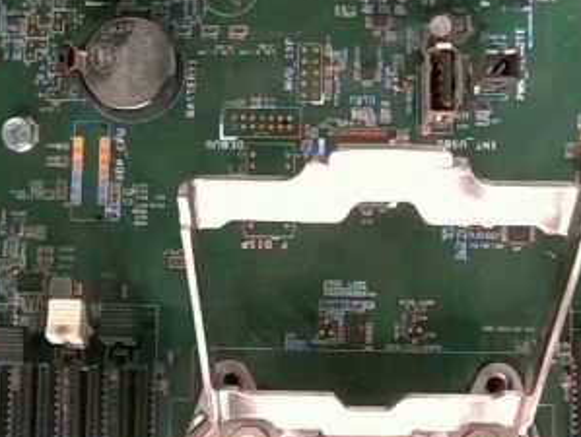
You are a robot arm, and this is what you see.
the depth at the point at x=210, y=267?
About 16.3 cm from the camera.
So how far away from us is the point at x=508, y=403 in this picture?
14.5 cm, roughly.
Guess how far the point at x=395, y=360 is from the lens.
15.9 cm from the camera.
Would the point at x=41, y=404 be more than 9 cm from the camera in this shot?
Yes.
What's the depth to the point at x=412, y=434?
It's 15.0 cm away.
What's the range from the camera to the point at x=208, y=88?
Around 16.9 cm.
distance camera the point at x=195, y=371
Looks like 16.0 cm.
